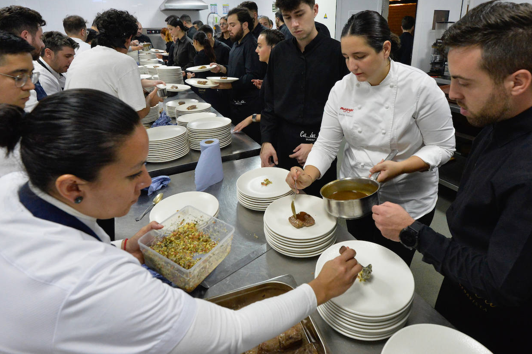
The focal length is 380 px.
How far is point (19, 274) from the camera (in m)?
0.649
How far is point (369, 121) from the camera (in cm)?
137.9
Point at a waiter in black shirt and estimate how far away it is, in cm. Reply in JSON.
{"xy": [299, 84], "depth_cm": 183.0}
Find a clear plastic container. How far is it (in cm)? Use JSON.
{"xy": [203, 259], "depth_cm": 97.1}
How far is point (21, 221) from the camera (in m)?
0.692
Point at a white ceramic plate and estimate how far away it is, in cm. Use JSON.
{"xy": [379, 284], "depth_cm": 94.2}
